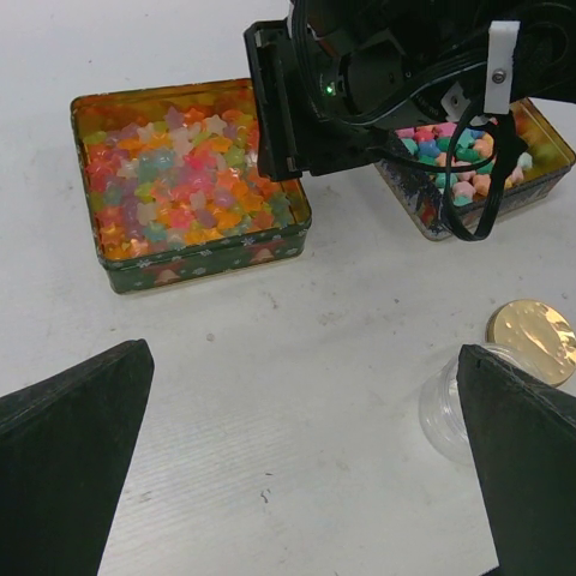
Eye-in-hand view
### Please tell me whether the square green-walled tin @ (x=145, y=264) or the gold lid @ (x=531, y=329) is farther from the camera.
I think the gold lid.

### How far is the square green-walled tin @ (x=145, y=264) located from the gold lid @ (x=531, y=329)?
Somewhere around 33.4 centimeters.

